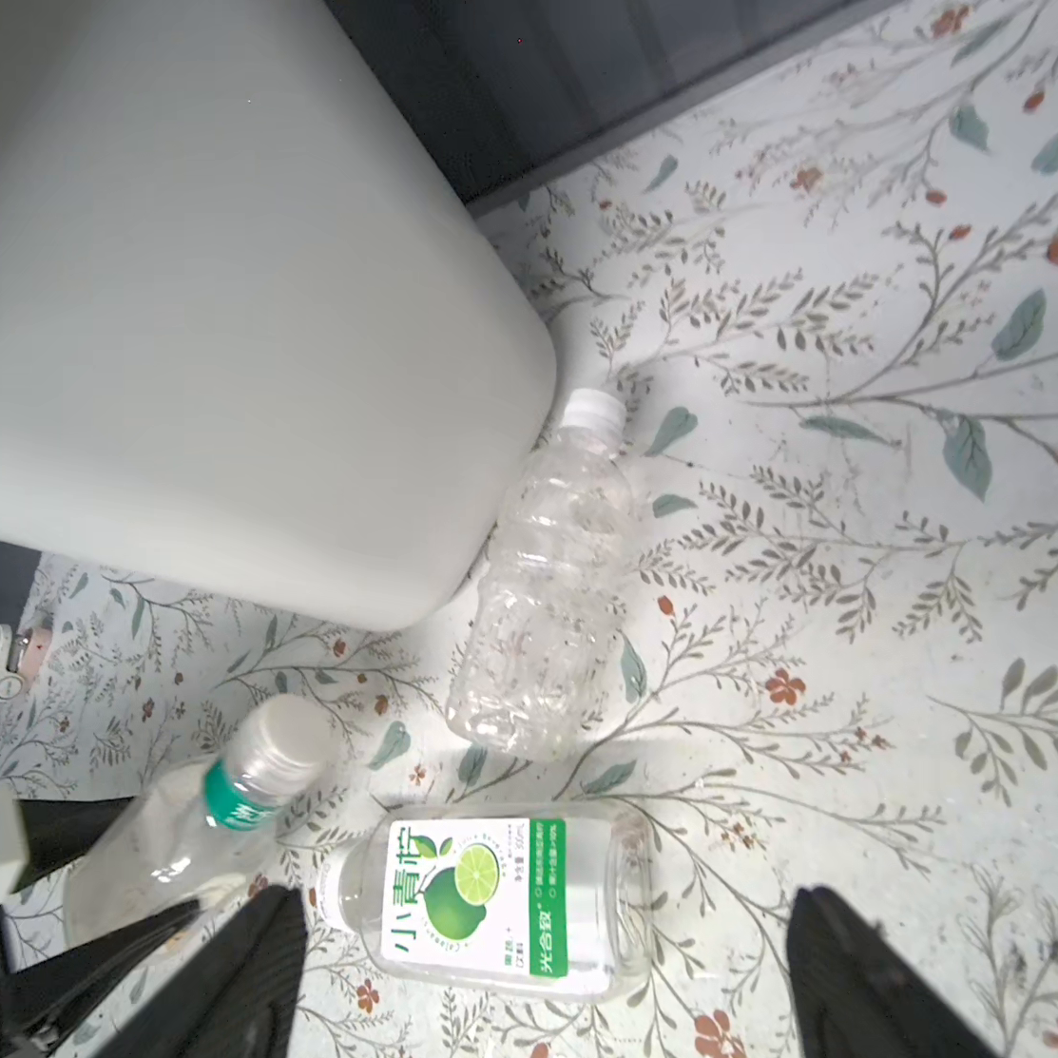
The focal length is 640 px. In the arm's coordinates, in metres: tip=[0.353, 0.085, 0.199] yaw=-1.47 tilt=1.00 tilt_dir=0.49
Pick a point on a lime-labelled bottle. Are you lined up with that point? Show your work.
Lime-labelled bottle: pixel (500, 896)
Going straight down, the gripper lands at: (791, 889)
Gap right in the image ≈ -0.106 m
Gap up in the image ≈ -0.003 m
Image right, in the arm's axes = (cos(yaw), sin(yaw)) = (cos(-1.47), sin(-1.47)) = (0.101, -0.995)
Image up, in the arm's axes = (-sin(yaw), cos(yaw)) = (0.995, 0.101)
Move = gap right * image right + gap up * image up = -0.106 * (0.101, -0.995) + (-0.003) * (0.995, 0.101) = (-0.014, 0.105) m
New position = tip + move = (0.353, 0.085) + (-0.014, 0.105) = (0.339, 0.190) m
Distance to move = sqrt((-0.014)^2 + 0.105^2) = 0.106 m
Lined up (within 0.02 m)? 0.106 >= 0.02, so no
